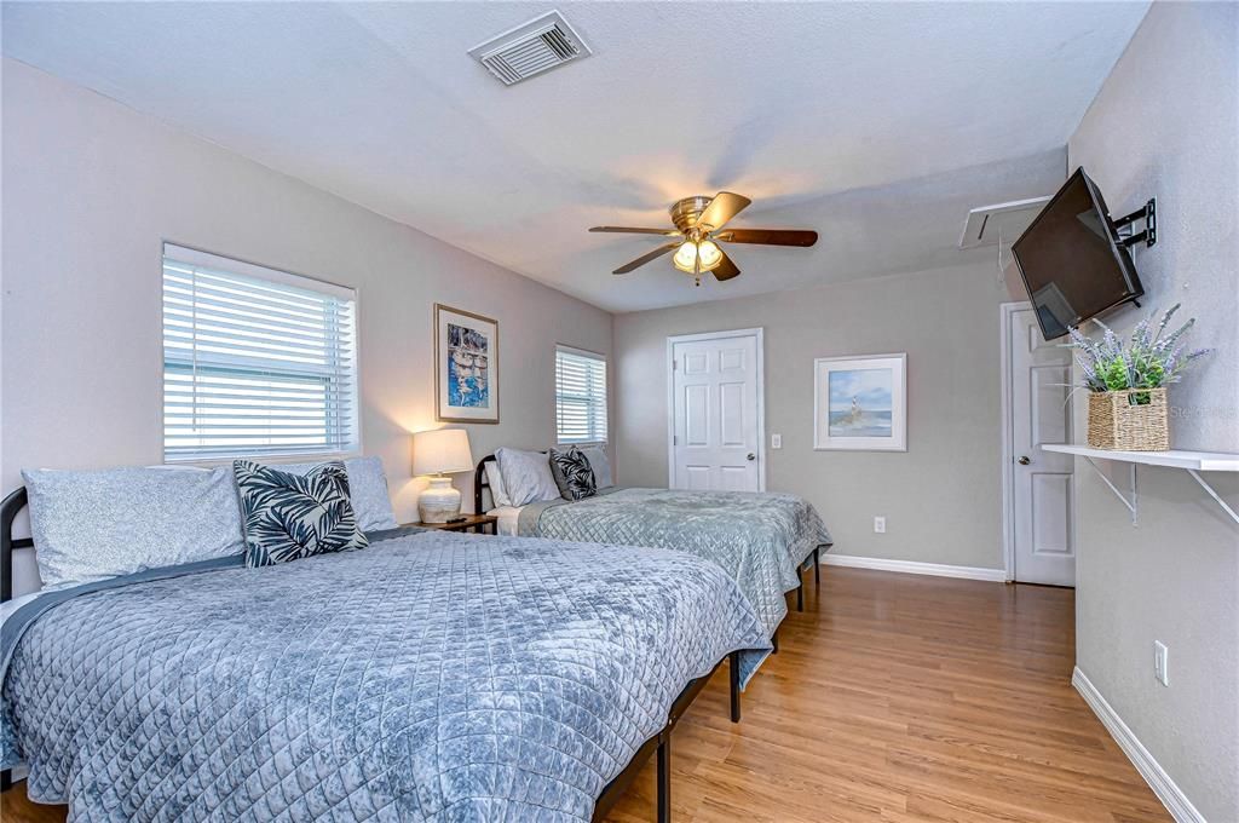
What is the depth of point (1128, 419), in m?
1.584
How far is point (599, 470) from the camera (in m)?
4.723
